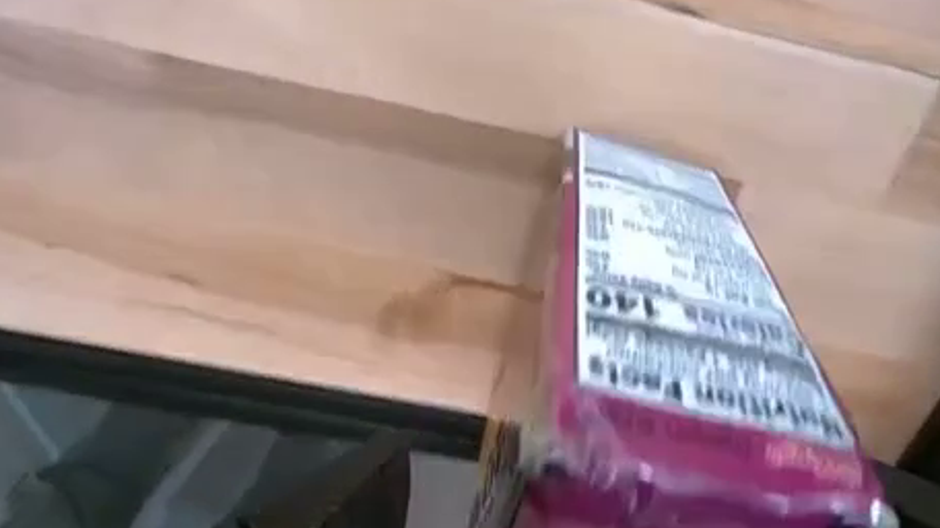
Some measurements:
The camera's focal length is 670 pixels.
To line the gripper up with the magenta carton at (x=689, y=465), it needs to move 0.2in right.
